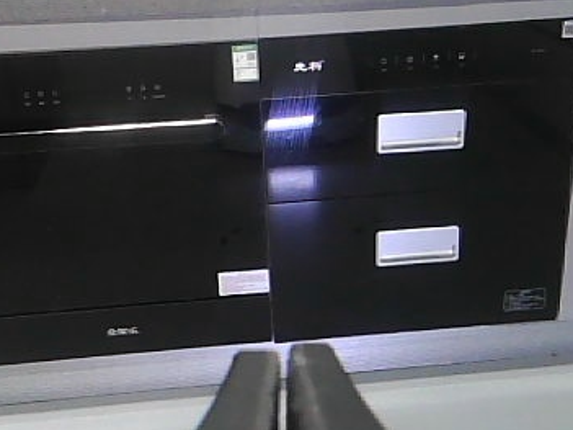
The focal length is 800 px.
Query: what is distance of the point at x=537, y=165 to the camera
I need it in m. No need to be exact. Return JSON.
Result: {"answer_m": 1.5}
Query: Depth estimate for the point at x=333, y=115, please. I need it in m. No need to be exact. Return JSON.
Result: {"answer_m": 1.5}
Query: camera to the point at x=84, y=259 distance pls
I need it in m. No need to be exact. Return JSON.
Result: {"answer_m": 1.5}
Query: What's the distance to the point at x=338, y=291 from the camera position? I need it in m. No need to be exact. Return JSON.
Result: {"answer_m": 1.6}
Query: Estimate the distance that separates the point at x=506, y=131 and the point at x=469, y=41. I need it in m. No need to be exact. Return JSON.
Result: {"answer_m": 0.2}
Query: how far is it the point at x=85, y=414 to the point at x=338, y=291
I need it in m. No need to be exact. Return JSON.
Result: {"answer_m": 0.6}
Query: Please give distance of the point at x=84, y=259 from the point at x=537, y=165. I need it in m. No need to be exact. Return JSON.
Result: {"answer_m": 0.9}
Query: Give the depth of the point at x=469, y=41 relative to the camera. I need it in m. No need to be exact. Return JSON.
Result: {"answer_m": 1.4}
